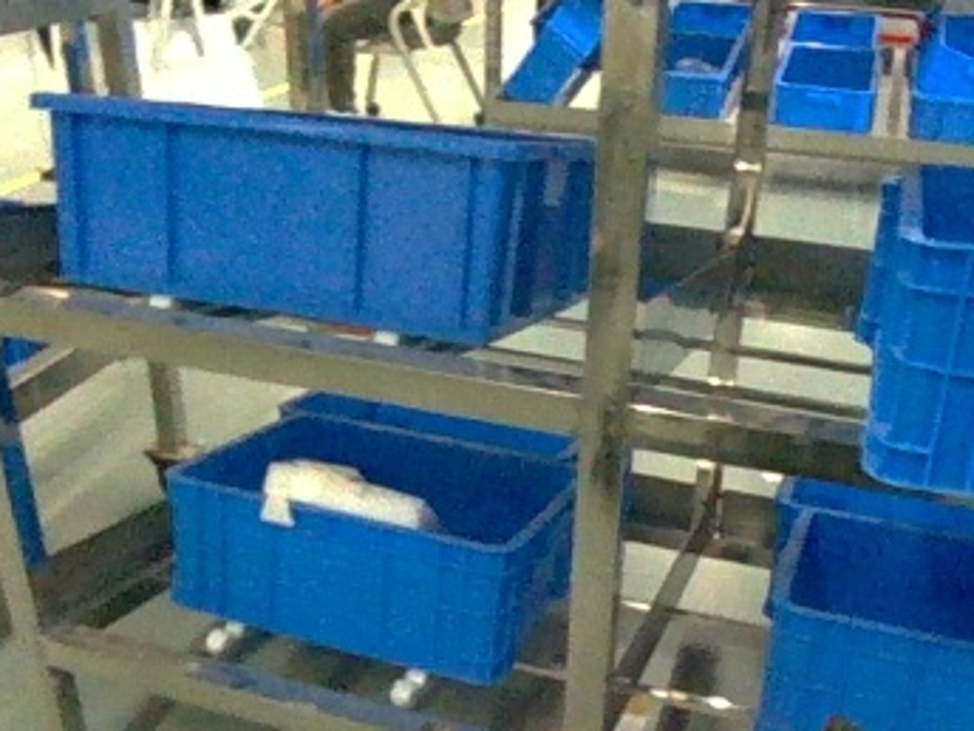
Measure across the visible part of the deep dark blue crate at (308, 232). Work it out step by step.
True size ≈ 17.5 cm
Endpoints: (301, 314), (318, 117)
Apparent size = sqrt((318 - 301)^2 + (314 - 117)^2) = 198 px
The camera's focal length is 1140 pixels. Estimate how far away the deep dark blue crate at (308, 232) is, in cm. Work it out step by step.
Depth = focal length * true size / apparent size = 1140 * 17.5 / 198 = 100.8 cm
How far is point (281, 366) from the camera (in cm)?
100.0
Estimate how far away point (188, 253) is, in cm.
105.6
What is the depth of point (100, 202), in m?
1.069
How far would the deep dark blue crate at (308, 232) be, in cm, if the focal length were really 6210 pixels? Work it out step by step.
Depth = focal length * true size / apparent size = 6210 * 17.5 / 198 = 548.9 cm
